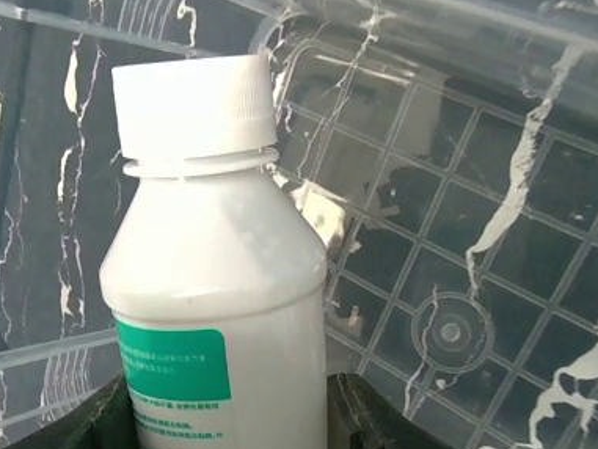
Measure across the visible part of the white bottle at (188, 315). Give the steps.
Actual size ≈ 4.0 cm
Edge pixels: (114, 317), (323, 314)
Size in pixels = √((323 - 114)² + (317 - 314)²) = 209 px
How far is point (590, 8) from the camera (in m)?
0.160
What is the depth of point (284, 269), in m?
0.110
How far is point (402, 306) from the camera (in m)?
0.204
